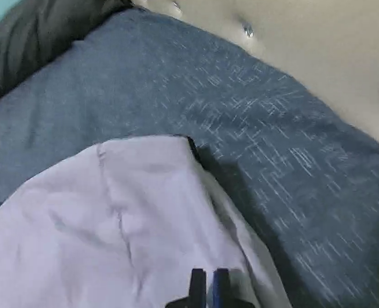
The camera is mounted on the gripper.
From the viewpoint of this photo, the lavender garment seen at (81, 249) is sixteen centimetres away.
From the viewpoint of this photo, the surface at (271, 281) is twelve centimetres away.
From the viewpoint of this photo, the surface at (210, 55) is thirty-four centimetres away.
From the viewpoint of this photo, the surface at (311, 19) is eighteen centimetres away.
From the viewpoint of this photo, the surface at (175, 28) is forty-four centimetres away.
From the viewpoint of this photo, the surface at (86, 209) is seventeen centimetres away.
